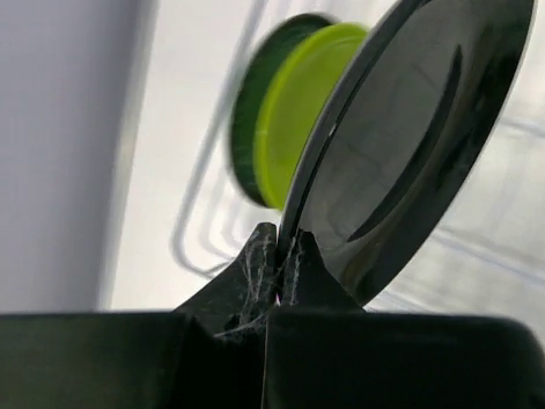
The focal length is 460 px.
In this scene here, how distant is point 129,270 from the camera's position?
0.496 metres

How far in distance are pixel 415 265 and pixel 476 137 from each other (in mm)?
188

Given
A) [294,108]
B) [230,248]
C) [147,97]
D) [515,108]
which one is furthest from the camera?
[147,97]

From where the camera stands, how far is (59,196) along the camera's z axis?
0.479 metres

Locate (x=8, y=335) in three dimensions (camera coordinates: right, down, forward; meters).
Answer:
(-0.020, 0.010, 0.035)

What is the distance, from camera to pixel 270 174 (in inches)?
11.75

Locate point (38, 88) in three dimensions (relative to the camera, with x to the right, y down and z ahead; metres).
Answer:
(-0.220, -0.110, 0.439)

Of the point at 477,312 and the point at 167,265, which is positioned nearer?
the point at 477,312

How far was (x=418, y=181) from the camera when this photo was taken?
0.216 metres

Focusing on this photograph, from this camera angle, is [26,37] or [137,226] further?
[137,226]

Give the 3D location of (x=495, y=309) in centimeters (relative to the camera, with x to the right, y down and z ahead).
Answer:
(18.3, 8.7, 36.3)

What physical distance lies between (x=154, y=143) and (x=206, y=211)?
0.095m

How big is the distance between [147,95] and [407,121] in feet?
1.194

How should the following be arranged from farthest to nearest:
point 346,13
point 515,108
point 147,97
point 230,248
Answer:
point 147,97 > point 230,248 > point 346,13 > point 515,108

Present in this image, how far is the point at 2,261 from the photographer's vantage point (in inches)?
17.48

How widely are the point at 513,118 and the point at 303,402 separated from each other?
1.272 ft

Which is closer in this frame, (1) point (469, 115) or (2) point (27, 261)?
(1) point (469, 115)

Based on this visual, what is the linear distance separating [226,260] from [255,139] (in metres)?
0.190

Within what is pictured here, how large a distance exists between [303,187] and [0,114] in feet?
1.261

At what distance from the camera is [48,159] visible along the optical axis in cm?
46.1

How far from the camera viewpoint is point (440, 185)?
8.80 inches

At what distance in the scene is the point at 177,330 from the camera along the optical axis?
0.039 meters

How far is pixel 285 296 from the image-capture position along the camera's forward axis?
0.090 metres
